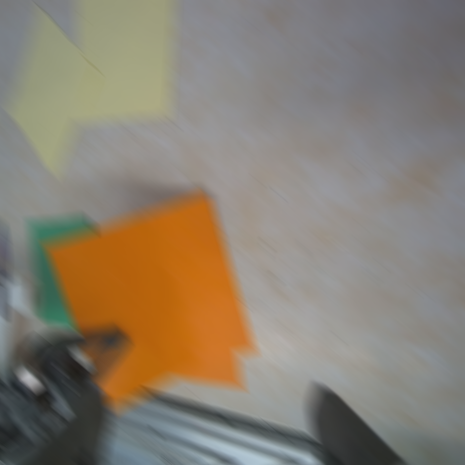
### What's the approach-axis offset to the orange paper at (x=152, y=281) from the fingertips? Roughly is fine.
0.18 metres

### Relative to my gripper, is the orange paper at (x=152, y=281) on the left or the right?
Left

